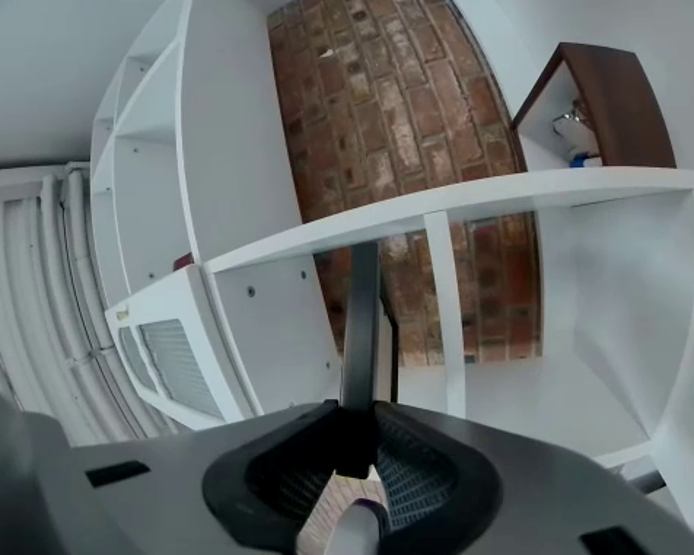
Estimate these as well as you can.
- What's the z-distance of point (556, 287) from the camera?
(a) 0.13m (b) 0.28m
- (b)
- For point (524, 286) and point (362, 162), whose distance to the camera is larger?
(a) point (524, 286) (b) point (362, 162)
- (b)
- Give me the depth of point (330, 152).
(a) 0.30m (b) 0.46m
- (b)
